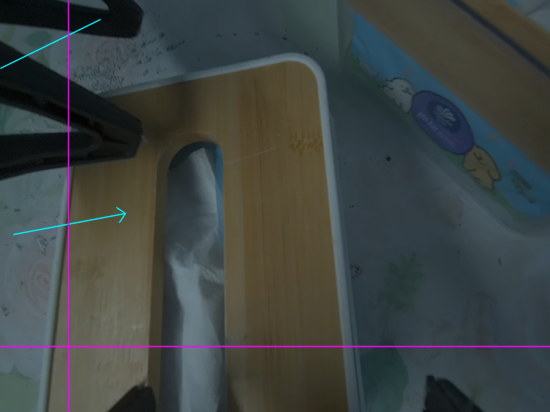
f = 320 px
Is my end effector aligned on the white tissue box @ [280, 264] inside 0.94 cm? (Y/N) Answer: N
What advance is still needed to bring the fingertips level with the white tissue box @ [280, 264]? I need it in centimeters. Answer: 3.4 cm
